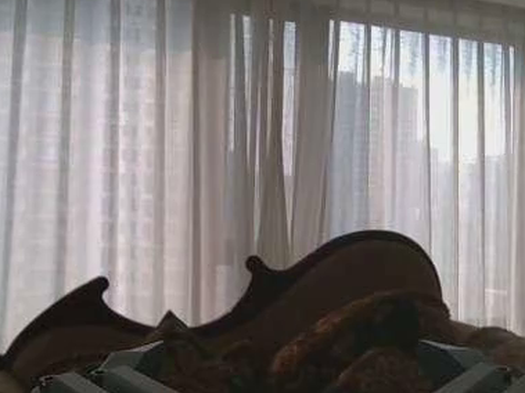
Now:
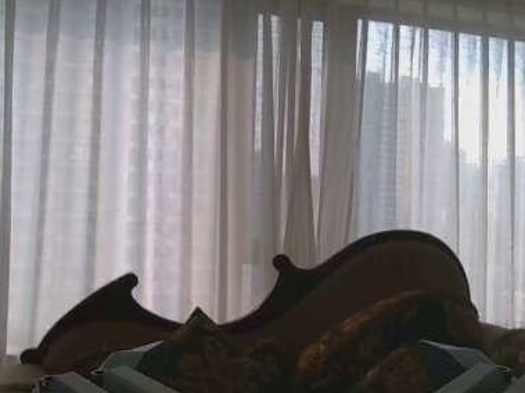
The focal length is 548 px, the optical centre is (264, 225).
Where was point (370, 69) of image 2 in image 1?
[342, 70]
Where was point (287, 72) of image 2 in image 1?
[259, 73]
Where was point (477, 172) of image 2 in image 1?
[448, 172]
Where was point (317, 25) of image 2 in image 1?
[289, 25]
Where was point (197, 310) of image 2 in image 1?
[169, 313]
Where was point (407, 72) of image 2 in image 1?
[379, 73]
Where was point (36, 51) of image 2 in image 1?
[3, 50]
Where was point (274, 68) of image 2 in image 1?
[247, 68]
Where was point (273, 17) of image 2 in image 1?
[245, 17]
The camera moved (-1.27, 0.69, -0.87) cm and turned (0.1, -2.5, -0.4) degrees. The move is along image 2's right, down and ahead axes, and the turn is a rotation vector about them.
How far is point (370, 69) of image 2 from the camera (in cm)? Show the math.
Same point in image 1: (342, 70)
Lens distortion: small
Corrected for the turn = (342, 70) rotated by (-0.1, 2.5, 0.4) degrees = (368, 71)
Parallax in x = 368 - 370 = -2 px, too small to triangulate
Depth ≈ 278.7 cm
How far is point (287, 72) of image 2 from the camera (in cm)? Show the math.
Same point in image 1: (259, 73)
Lens distortion: small
Corrected for the turn = (259, 73) rotated by (-0.1, 2.5, 0.4) degrees = (284, 74)
Parallax in x = 284 - 287 = -3 px, too small to triangulate
Depth ≈ 265.3 cm
